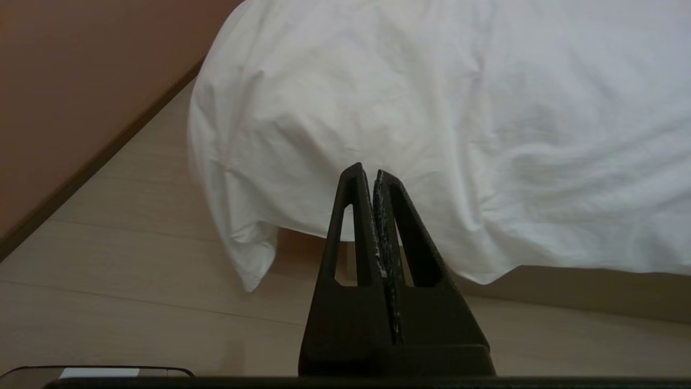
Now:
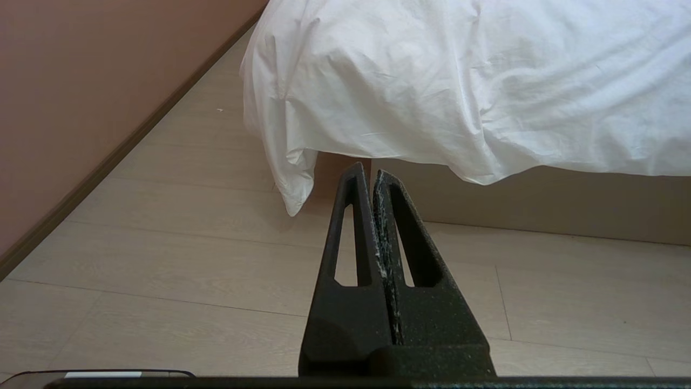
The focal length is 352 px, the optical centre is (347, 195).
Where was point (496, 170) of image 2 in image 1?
[499, 265]
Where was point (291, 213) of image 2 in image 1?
[248, 288]
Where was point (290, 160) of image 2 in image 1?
[238, 238]
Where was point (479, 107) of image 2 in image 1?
[479, 194]
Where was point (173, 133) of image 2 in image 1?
[133, 164]
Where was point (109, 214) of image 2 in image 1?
[41, 270]
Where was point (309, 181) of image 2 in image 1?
[269, 251]
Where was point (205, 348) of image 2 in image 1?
out of view
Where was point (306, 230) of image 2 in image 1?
[271, 297]
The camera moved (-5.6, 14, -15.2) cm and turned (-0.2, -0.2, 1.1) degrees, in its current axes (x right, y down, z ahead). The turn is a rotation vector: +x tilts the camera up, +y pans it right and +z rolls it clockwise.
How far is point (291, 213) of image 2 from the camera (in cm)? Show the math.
Match in image 1: (248, 288)
Lens distortion: small
With the camera's turn undone = (248, 288) rotated by (0.2, 0.2, -1.1) degrees = (251, 288)
Disparity in y = 288 − 213 = 75 px
Pixels from centre = 288 − 195 = 93 px
Depth = (focal length × move down − pixels from centre × move ahead) ÷ disparity = (352 × 14 − 93 × (-15.2)) ÷ 75 = (4928 − (-1413.6)) ÷ 75 = 6341.6 ÷ 75 = 84.6 cm
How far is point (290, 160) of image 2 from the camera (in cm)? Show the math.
Match in image 1: (238, 238)
Lens distortion: small
With the camera's turn undone = (238, 238) rotated by (0.2, 0.2, -1.1) degrees = (240, 239)
Disparity in y = 239 − 160 = 79 px
Pixels from centre = 239 − 195 = 44 px
Depth = (focal length × move down − pixels from centre × move ahead) ÷ disparity = (352 × 14 − 44 × (-15.2)) ÷ 79 = (4928 − (-668.8)) ÷ 79 = 5596.8 ÷ 79 = 70.8 cm
